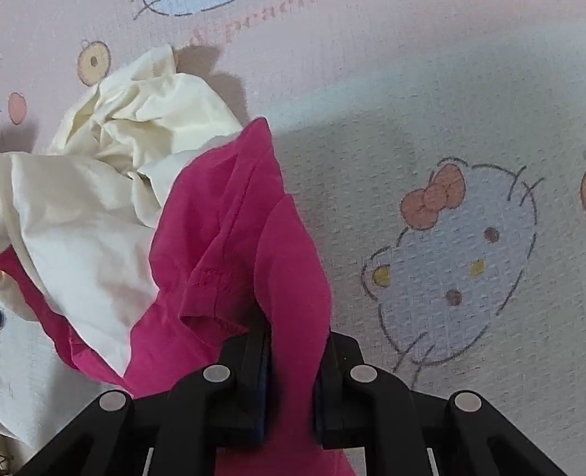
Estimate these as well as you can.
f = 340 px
The spot at x=49, y=228 sits 21.9 centimeters from the camera.
From the magenta garment at x=239, y=255 to the worktop at x=486, y=57 it is 23.4 centimeters.
In camera coordinates, the worktop at x=486, y=57 has a depth of 20.0 centimeters.
The distance between the lens and the spot at x=85, y=286 is 21.5 centimeters.
